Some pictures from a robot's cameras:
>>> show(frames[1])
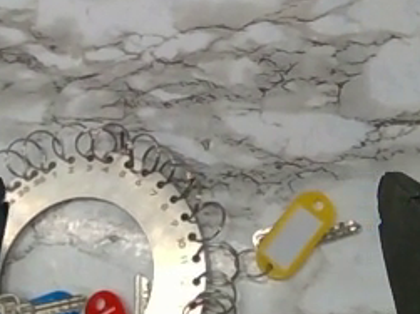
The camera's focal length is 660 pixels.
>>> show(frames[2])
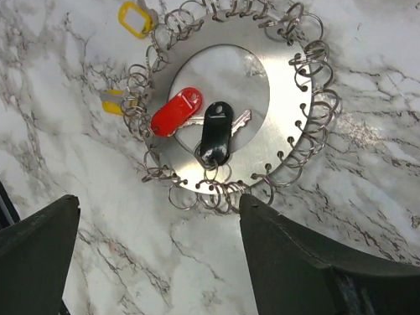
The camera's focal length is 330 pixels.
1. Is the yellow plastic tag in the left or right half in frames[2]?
left
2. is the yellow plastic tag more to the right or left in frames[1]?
right
